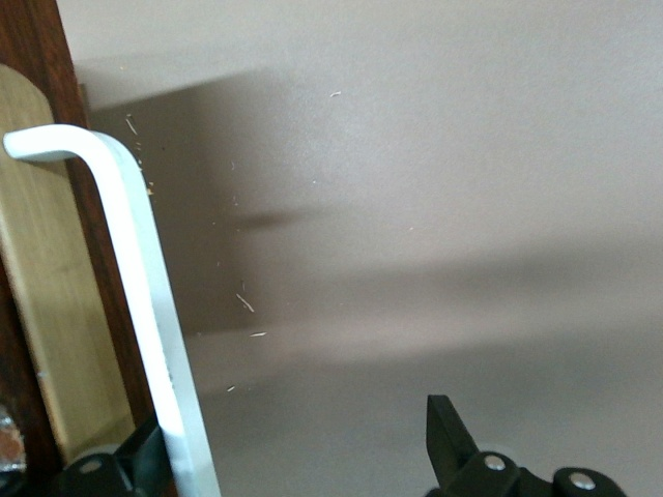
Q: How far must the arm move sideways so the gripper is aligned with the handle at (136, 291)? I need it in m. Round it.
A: 0.05 left
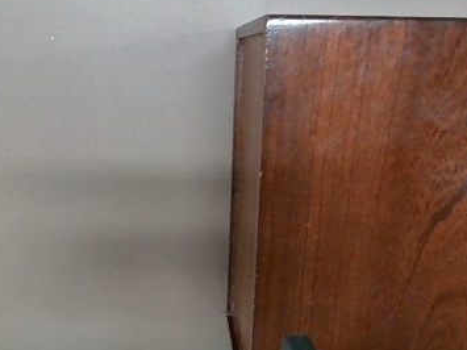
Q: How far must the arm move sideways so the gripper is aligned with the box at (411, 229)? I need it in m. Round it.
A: 0.19 right
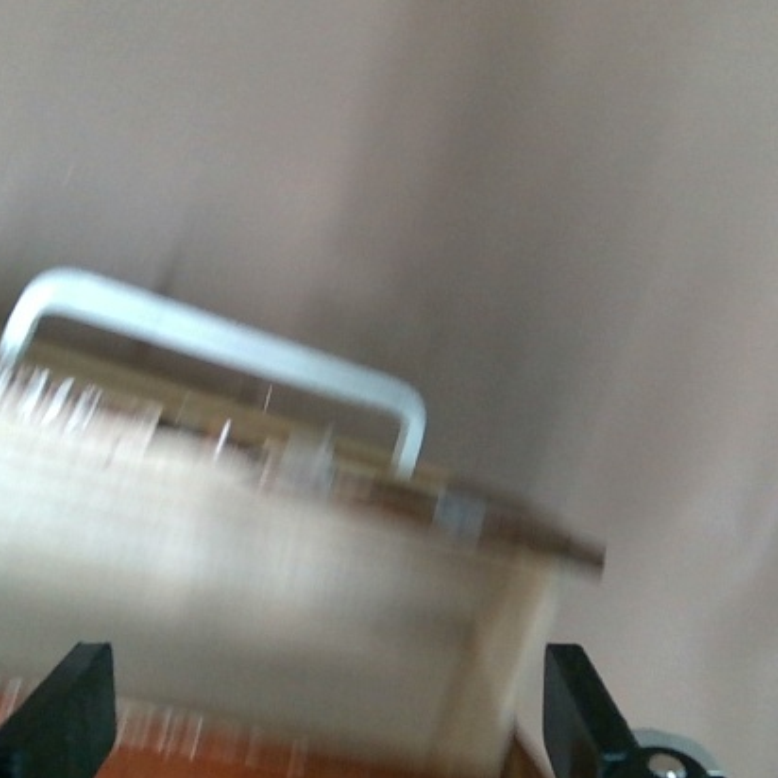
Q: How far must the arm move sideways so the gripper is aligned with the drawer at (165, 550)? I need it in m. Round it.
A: 0.09 left
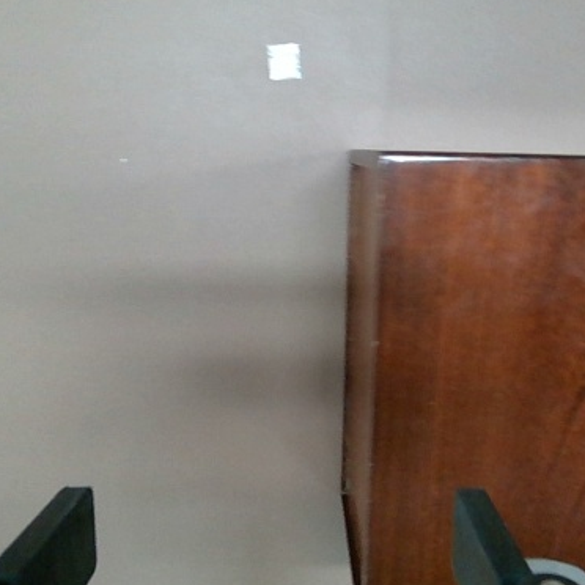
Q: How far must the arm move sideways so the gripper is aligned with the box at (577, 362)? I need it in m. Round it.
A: 0.17 right
